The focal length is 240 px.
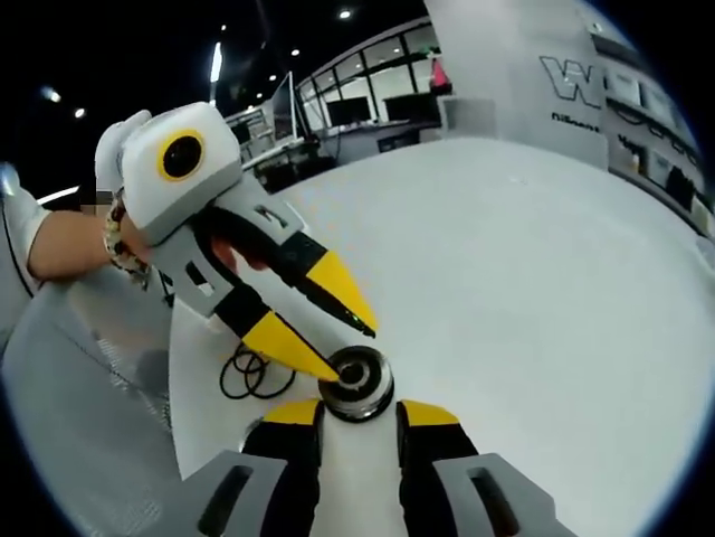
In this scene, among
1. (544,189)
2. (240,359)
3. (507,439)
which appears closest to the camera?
(507,439)

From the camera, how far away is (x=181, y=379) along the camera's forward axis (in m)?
0.16

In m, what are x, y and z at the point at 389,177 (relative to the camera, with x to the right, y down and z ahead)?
(0.060, -0.226, 0.452)

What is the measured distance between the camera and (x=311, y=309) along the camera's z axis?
199 mm

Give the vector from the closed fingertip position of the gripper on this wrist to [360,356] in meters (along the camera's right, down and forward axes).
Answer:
(-0.004, -0.022, 0.005)

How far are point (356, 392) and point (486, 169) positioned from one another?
515 millimetres

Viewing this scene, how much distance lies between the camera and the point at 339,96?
3.49m

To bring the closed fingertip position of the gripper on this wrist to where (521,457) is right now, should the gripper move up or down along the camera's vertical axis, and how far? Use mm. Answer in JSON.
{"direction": "down", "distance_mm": 29}

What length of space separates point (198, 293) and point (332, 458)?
11.4 centimetres

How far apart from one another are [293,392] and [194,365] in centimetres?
11.4

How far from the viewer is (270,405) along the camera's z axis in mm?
136

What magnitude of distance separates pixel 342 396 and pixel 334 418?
22 mm

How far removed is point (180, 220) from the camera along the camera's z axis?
0.10 m

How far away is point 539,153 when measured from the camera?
54.1cm

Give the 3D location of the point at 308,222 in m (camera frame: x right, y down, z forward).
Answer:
(-0.080, -0.099, 0.350)

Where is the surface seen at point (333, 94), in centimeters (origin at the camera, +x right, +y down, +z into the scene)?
(-53.7, -382.5, 355.3)

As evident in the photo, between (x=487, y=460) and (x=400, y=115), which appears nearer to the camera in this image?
(x=487, y=460)

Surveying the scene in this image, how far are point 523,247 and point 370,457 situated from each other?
233 millimetres

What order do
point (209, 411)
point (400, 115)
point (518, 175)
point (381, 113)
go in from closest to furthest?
point (209, 411), point (518, 175), point (400, 115), point (381, 113)

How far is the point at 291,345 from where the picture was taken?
0.11 m

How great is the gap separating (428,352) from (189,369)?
0.688 feet

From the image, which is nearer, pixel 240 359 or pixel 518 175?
pixel 240 359

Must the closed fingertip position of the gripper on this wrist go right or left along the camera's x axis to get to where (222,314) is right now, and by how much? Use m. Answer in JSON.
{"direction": "left", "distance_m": 0.073}

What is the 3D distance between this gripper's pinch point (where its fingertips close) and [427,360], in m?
0.04

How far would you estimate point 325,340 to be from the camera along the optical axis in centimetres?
17.1

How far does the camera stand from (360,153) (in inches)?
78.56
